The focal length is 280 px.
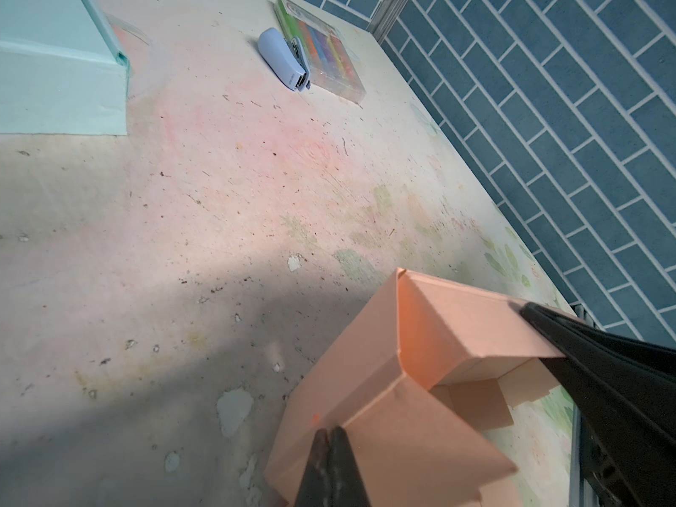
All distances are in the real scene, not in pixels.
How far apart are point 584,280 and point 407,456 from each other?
70.9 cm

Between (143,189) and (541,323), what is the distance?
0.737ft

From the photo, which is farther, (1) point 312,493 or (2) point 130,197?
(2) point 130,197

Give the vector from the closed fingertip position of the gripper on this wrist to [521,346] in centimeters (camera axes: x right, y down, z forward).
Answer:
(7.3, -2.5, 1.8)

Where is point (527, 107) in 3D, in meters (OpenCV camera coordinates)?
(0.375, -0.267, 0.603)

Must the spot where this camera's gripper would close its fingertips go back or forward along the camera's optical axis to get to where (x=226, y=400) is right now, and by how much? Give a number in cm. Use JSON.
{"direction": "forward", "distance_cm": 5.0}

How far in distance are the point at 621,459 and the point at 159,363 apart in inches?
7.54

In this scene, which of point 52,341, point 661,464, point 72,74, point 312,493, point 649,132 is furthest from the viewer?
point 649,132

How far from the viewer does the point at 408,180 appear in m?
0.411

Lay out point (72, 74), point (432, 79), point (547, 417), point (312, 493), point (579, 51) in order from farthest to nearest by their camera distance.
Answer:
point (432, 79) > point (579, 51) > point (547, 417) > point (72, 74) > point (312, 493)

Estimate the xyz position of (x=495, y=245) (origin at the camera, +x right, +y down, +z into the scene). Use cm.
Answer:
(26.4, -0.9, 49.0)

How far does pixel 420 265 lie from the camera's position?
31.6cm

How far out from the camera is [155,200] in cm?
17.3

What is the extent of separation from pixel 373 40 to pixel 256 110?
1.724ft

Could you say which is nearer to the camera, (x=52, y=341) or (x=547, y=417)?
(x=52, y=341)

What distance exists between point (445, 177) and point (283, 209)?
0.373m

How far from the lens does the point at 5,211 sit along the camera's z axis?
0.419 feet

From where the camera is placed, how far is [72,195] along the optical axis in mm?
148

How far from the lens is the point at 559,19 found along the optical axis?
21.71 inches

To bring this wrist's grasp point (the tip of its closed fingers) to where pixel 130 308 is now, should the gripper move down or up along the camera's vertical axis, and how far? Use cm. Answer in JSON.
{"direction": "up", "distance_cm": 3.3}

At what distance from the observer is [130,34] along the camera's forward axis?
0.234m

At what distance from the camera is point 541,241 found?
0.635 metres

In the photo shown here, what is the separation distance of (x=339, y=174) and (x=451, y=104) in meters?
0.516

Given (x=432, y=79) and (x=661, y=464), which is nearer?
(x=661, y=464)

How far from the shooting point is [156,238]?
0.532 ft

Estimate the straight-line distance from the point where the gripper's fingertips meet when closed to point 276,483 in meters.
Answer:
0.054

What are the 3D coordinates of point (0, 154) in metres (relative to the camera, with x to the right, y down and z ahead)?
(-0.167, -0.046, 0.139)
